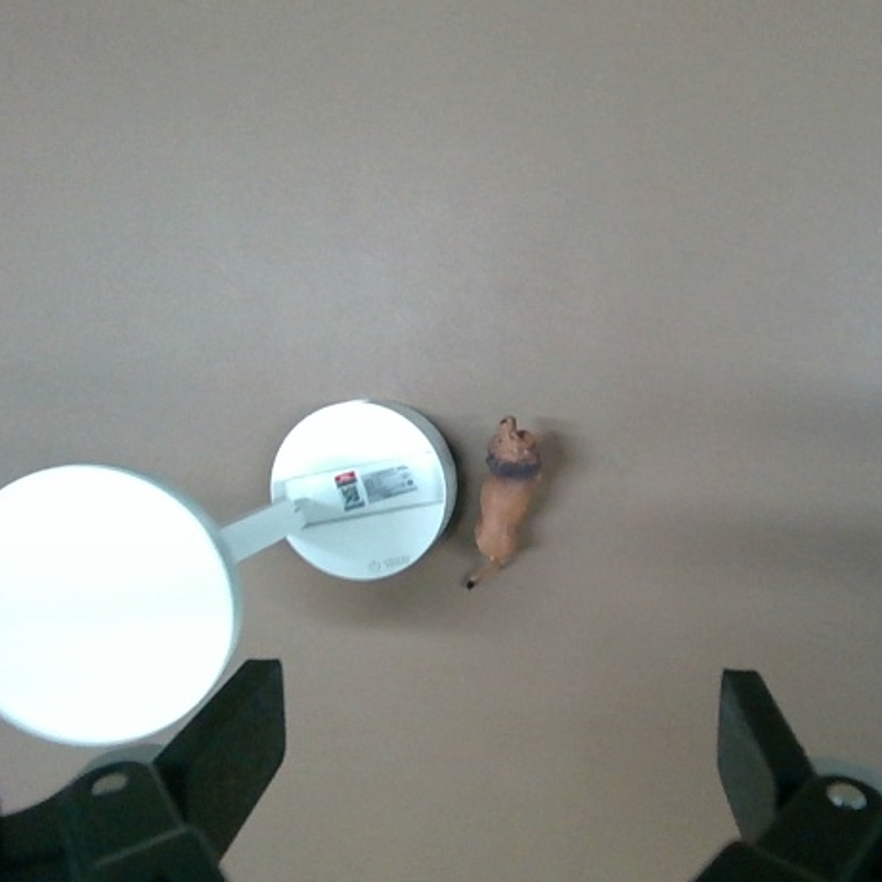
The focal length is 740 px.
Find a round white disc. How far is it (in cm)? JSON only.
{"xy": [90, 615], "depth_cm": 29.9}
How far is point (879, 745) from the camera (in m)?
0.510
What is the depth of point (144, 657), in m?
0.302
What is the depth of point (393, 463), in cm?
48.6
